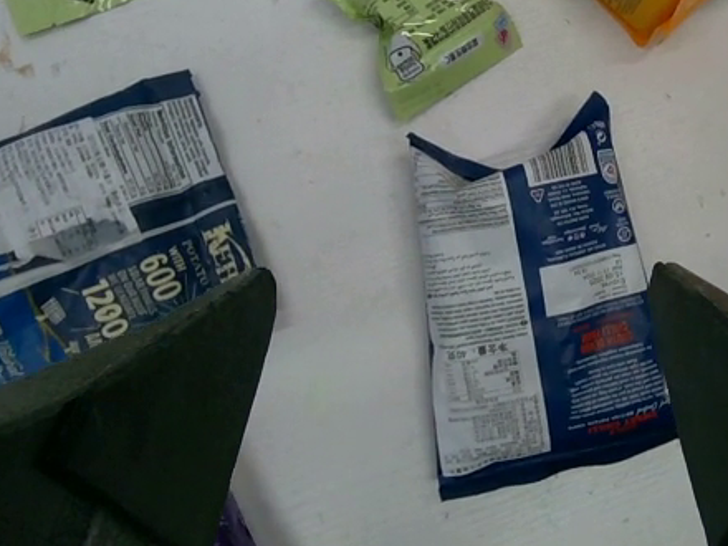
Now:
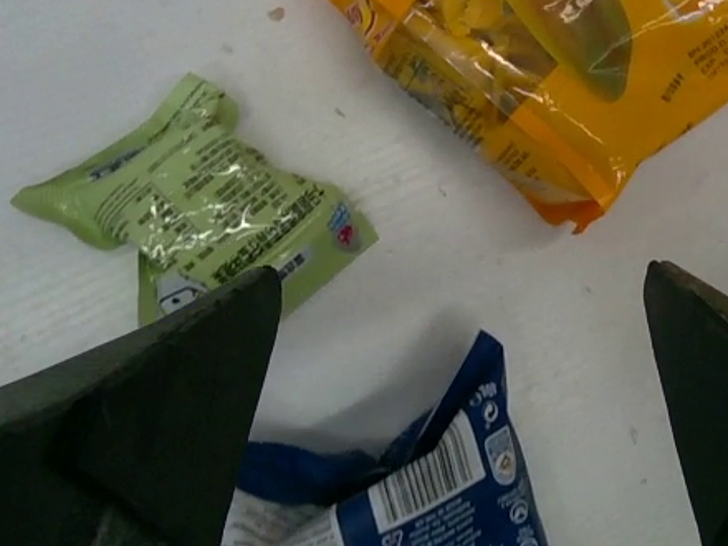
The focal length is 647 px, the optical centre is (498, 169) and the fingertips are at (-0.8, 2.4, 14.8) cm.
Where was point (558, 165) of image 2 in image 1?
out of view
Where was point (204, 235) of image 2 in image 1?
[419, 15]
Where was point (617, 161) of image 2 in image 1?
out of view
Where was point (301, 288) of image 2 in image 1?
[474, 66]
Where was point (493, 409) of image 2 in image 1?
[603, 135]
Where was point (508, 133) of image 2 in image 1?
out of view
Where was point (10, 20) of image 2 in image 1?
out of view
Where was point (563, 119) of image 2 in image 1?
out of view
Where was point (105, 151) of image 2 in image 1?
out of view
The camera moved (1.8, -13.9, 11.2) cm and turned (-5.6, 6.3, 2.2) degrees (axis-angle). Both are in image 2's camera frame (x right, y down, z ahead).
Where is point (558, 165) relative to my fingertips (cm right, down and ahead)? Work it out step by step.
Match in image 1: out of view, so can't triangulate
Depth by eye ≈ 22.1 cm
Right of the camera = (x - centre x) · depth / focal length = (558 - 498) · 22.1 / 647 = 2.0 cm
Down from the camera = (y - centre y) · depth / focal length = (165 - 169) · 22.1 / 647 = -0.1 cm
Offset = (right, down, depth) - fingertips = (2.0, -0.1, 22.1) - (-0.8, 2.4, 14.8) = (2.8, -2.5, 7.3) cm
Between the fingers? no
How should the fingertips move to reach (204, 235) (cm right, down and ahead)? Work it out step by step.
Match in image 1: (419, 15)
Lens distortion: small
Corrected for the turn = (419, 15) rotated by (5.6, -6.3, -2.2) degrees = (335, -53)
Shift in y = -53 - 235 = -288 px
Pixels from centre = -53 - 169 = -222 px
Depth = (focal length · move down - pixels from centre · move ahead) / shift = (647 · (-13.9) - (-222) · 11.2) / (-288) = (-8993.3 - (-2486.4)) / (-288) = -6506.9 / (-288) = 22.6 cm
Right of the camera = (x - centre x) · depth / focal length = (204 - 498) · 22.6 / 647 = -10.3 cm
Down from the camera = (y - centre y) · depth / focal length = (235 - 169) · 22.6 / 647 = 2.3 cm
Offset = (right, down, depth) - fingertips = (-10.3, 2.3, 22.6) - (-0.8, 2.4, 14.8) = (-9.5, -0.1, 7.8) cm
Between the fingers? no
